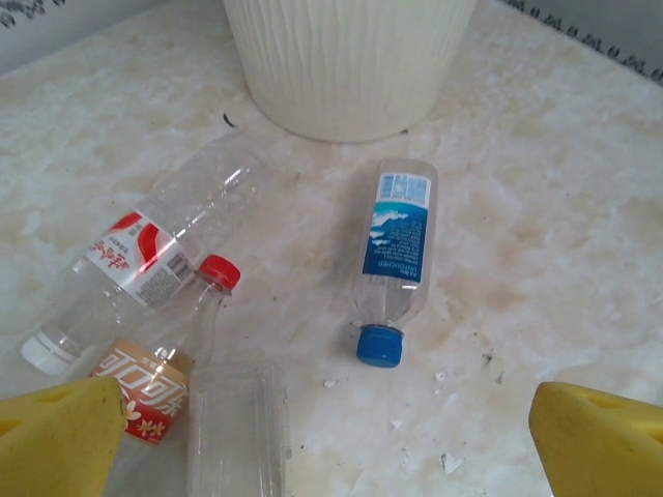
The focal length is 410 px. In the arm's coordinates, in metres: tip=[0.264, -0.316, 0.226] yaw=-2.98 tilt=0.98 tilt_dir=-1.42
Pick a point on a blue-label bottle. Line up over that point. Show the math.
Blue-label bottle: pixel (396, 249)
Spot straight below the gripper: (319, 458)
Gap right in the image ~ 0.051 m
Gap up in the image ~ 0.129 m
Image right, in the arm's axes = (cos(yaw), sin(yaw)) = (cos(-2.98), sin(-2.98)) = (-0.987, -0.161)
Image up, in the arm's axes = (-sin(yaw), cos(yaw)) = (0.161, -0.987)
Move = gap right * image right + gap up * image up = 0.051 * (-0.987, -0.161) + 0.129 * (0.161, -0.987) = (-0.030, -0.136) m
Goal = tip + move = (0.264, -0.316) + (-0.030, -0.136) = (0.234, -0.452) m
Distance to move = sqrt((-0.030)**2 + (-0.136)**2) = 0.139 m
Lined up to begin with (within 0.02 m)? 0.139 >= 0.02, so no
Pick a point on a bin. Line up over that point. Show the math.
Bin: pixel (342, 62)
Spot straight below the gripper: (319, 458)
Gap right in the image ~ 0.013 m
Gap up in the image ~ 0.269 m
Image right, in the arm's axes = (cos(yaw), sin(yaw)) = (cos(-2.98), sin(-2.98)) = (-0.987, -0.161)
Image up, in the arm's axes = (-sin(yaw), cos(yaw)) = (0.161, -0.987)
Move = gap right * image right + gap up * image up = 0.013 * (-0.987, -0.161) + 0.269 * (0.161, -0.987) = (0.030, -0.268) m
Goal = tip + move = (0.264, -0.316) + (0.030, -0.268) = (0.294, -0.584) m
Distance to move = sqrt(0.030**2 + (-0.268)**2) = 0.270 m
Lined up to begin with (within 0.02 m)? 0.270 >= 0.02, so no
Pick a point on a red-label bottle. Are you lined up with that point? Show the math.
Red-label bottle: pixel (135, 253)
Spot straight below the gripper: (319, 458)
Gap right in the image ~ -0.130 m
Gap up in the image ~ 0.123 m
Image right, in the arm's axes = (cos(yaw), sin(yaw)) = (cos(-2.98), sin(-2.98)) = (-0.987, -0.161)
Image up, in the arm's axes = (-sin(yaw), cos(yaw)) = (0.161, -0.987)
Move = gap right * image right + gap up * image up = -0.130 * (-0.987, -0.161) + 0.123 * (0.161, -0.987) = (0.148, -0.100) m
Goal = tip + move = (0.264, -0.316) + (0.148, -0.100) = (0.412, -0.416) m
Distance to move = sqrt(0.148**2 + (-0.100)**2) = 0.179 m
Lined up (within 0.02 m)? 0.179 >= 0.02, so no
